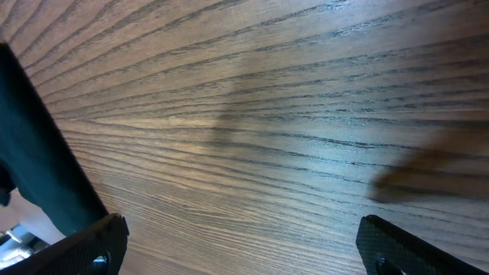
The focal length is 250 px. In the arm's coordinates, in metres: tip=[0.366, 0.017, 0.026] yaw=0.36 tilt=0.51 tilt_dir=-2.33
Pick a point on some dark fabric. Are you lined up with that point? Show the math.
Dark fabric: at (38, 161)
Going straight down, the gripper lands at: (274, 170)
Gap right in the image ~ -0.222 m
Gap up in the image ~ -0.071 m (as if seen from straight overhead; perspective puts the point's pixel above the landing spot)
Image right, in the arm's axes = (cos(yaw), sin(yaw)) = (cos(0.36), sin(0.36)) = (0.936, 0.352)
Image up, in the arm's axes = (-sin(yaw), cos(yaw)) = (-0.352, 0.936)
Move = gap right * image right + gap up * image up = -0.222 * (0.936, 0.352) + (-0.071) * (-0.352, 0.936) = (-0.183, -0.145) m
Goal = tip + move = (0.366, 0.017) + (-0.183, -0.145) = (0.183, -0.128) m
Distance to move = sqrt((-0.183)**2 + (-0.145)**2) = 0.233 m
Lined up (within 0.02 m)? 0.233 >= 0.02, so no
